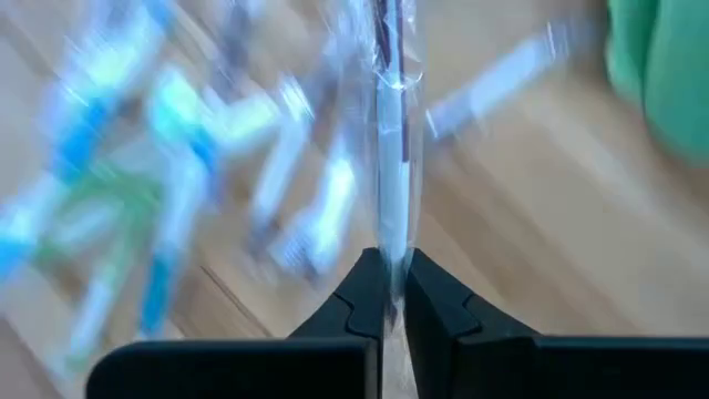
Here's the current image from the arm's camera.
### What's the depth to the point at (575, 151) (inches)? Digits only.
6.3

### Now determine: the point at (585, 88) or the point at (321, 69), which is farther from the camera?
point at (321, 69)

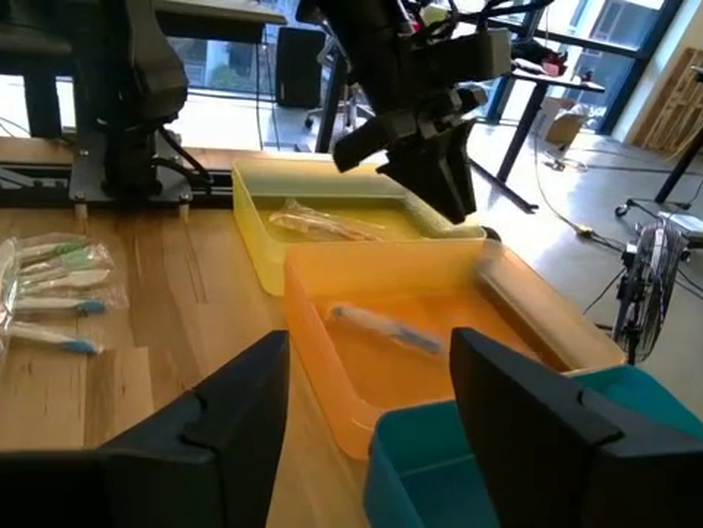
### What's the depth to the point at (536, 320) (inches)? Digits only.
19.1

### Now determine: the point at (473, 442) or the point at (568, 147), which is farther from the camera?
point at (568, 147)

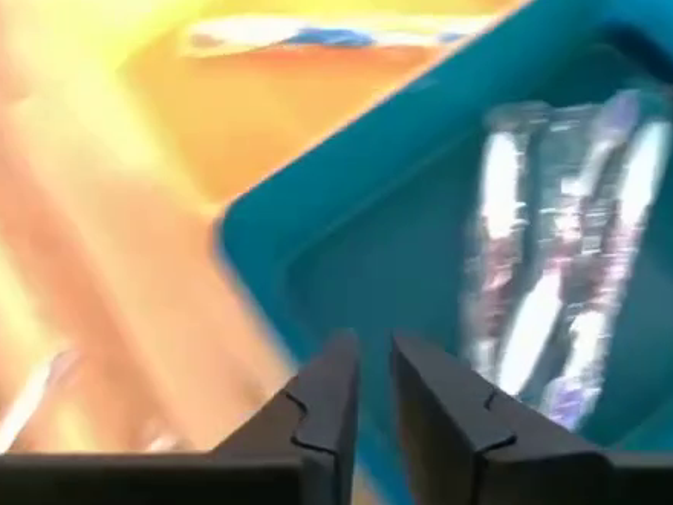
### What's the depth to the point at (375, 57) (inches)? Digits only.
11.6

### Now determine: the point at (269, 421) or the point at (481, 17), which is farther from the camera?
point at (481, 17)

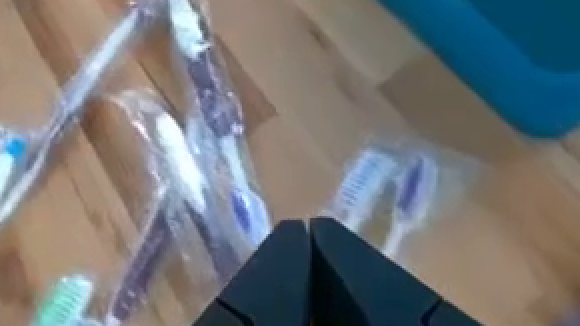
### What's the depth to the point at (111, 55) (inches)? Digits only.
13.7

